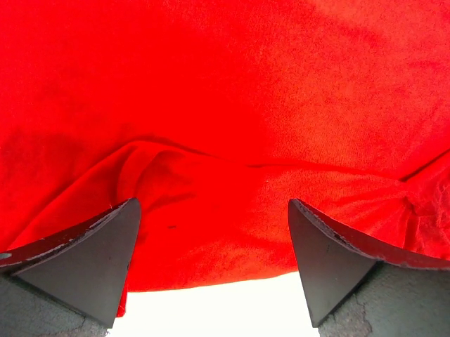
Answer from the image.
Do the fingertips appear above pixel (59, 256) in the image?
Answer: Yes.
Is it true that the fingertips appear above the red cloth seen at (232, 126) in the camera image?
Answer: No.
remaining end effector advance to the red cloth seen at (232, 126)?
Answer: 2.1 in.
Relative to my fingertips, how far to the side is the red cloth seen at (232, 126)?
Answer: Right: 0.4 in.
